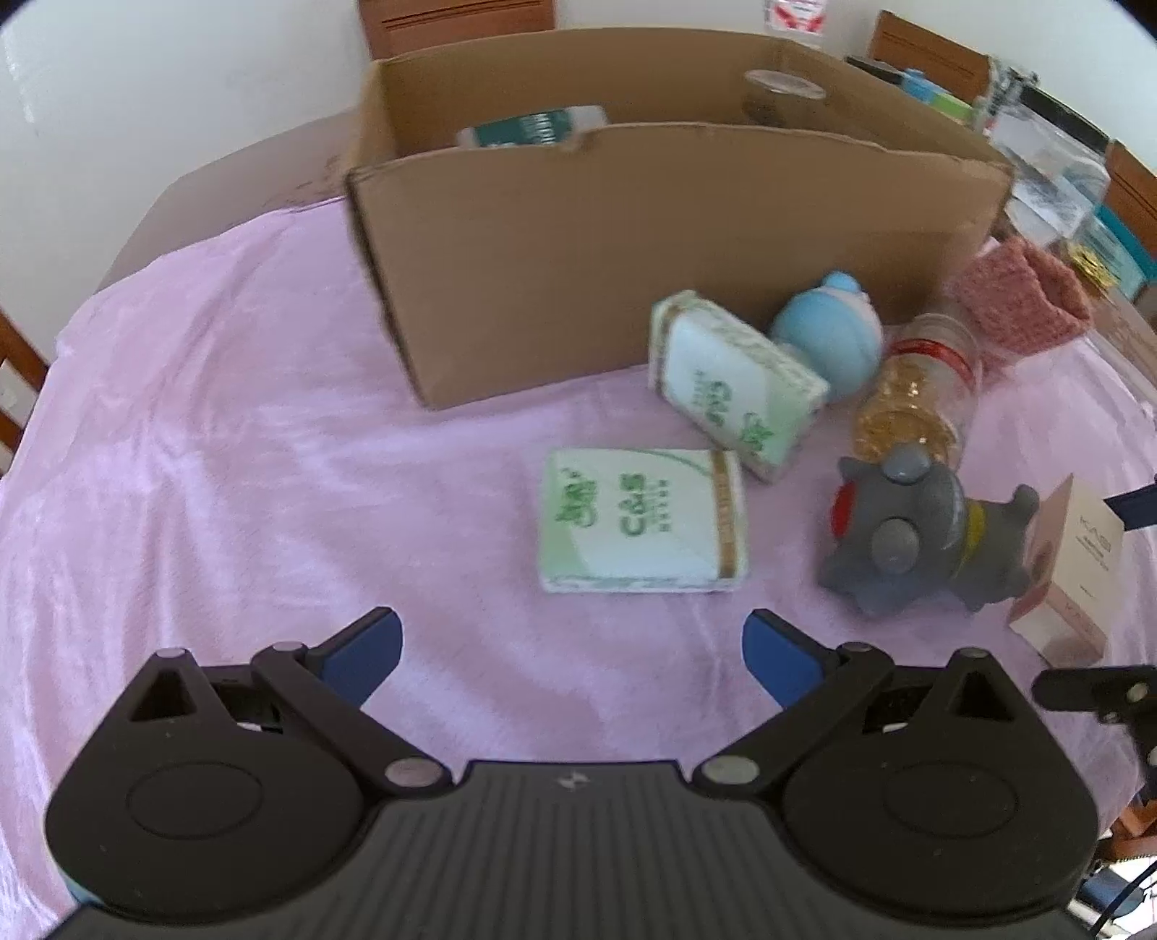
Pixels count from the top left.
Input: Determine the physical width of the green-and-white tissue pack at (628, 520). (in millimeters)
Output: 62 mm.
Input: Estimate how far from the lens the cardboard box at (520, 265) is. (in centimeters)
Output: 16 cm.
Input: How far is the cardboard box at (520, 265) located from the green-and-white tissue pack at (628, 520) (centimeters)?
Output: 9 cm.
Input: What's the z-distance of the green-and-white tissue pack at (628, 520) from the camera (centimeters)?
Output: 16 cm.
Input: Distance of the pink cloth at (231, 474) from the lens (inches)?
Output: 8 in.
